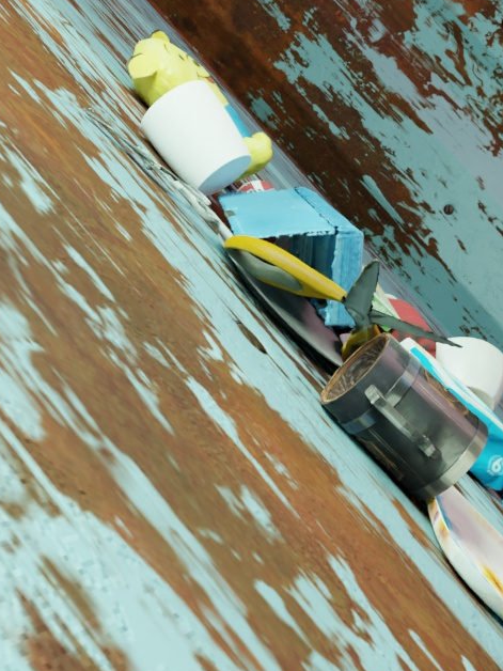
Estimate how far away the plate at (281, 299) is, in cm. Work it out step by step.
Endpoints: (225, 240), (340, 343)
True size ≈ 14.2 cm
Size in the image = √((340 − 225)² + (343 − 240)²) = 154 px
Focal length ≈ 980 px
Depth = focal length × true size / size in the image = 980 × 14.2 / 154 = 90.4 cm
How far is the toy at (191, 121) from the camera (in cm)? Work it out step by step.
Endpoints: (137, 42), (258, 172)
True size ≈ 21.7 cm
Size in the image = √((258 − 137)² + (172 − 42)²) = 178 px
Depth = focal length × true size / size in the image = 980 × 21.7 / 178 = 119.5 cm
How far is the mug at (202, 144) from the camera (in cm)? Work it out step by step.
Endpoints: (165, 93), (231, 183)
True size ≈ 11.4 cm
Size in the image = √((231 − 165)² + (183 − 93)²) = 112 px
Depth = focal length × true size / size in the image = 980 × 11.4 / 112 = 99.8 cm
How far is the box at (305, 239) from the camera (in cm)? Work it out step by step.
Endpoints: (222, 194), (352, 325)
True size ≈ 17.5 cm
Size in the image = √((352 − 222)² + (325 − 194)²) = 185 px
Depth = focal length × true size / size in the image = 980 × 17.5 / 185 = 92.7 cm
